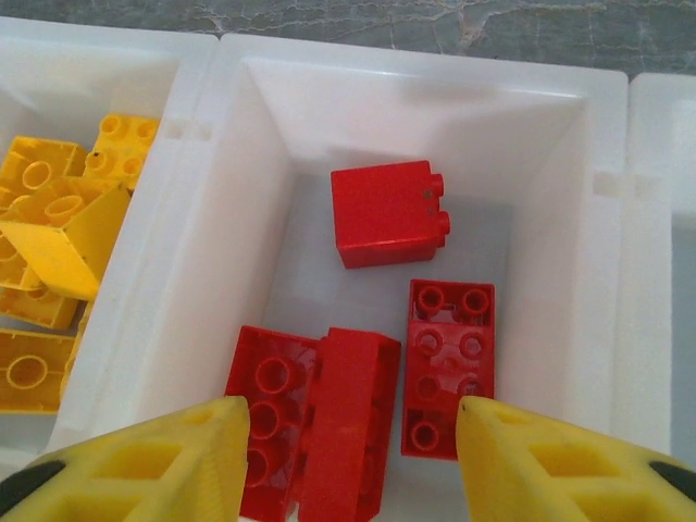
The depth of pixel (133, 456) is 70 millimetres.
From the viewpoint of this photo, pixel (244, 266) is 152 millimetres away.
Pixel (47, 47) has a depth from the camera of 142 millimetres.
